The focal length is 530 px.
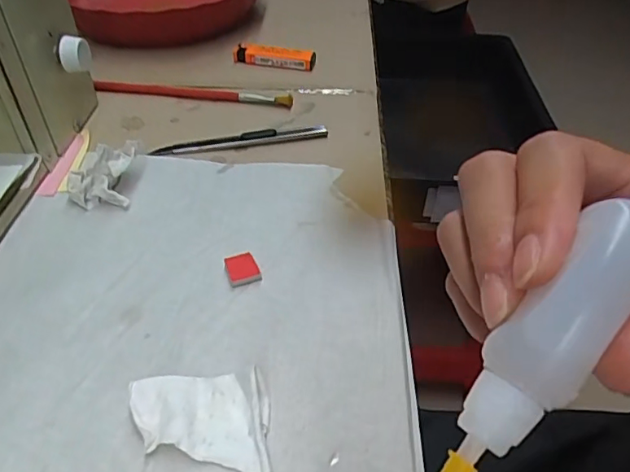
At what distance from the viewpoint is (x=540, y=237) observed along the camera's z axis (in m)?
0.128

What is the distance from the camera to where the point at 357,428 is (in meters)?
0.254

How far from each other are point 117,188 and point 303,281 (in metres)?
0.167

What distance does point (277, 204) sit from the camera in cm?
37.8

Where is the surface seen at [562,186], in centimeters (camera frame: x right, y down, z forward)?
(6.2, -1.2, 13.4)

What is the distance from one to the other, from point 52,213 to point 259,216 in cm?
14.1

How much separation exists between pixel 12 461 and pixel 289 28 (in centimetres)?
77.2

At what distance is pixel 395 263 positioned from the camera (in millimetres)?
332

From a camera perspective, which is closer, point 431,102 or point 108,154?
point 108,154

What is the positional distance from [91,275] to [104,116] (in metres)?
0.199

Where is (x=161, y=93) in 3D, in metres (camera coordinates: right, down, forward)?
(-0.141, -0.132, 0.491)

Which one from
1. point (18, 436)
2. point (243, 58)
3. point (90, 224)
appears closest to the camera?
point (18, 436)

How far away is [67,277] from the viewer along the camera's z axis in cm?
32.3

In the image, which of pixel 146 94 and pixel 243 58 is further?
pixel 243 58

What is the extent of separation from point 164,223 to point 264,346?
12.7cm

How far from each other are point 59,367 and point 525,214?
248 mm

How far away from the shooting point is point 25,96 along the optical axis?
1.225ft

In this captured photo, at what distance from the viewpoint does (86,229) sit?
13.99 inches

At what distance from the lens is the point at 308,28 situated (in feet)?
2.783

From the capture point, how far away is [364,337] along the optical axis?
291 millimetres

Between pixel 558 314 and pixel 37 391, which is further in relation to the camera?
pixel 37 391

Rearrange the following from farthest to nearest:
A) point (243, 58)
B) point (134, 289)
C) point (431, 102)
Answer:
1. point (431, 102)
2. point (243, 58)
3. point (134, 289)

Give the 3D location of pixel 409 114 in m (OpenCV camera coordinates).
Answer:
(0.197, -0.255, 1.117)
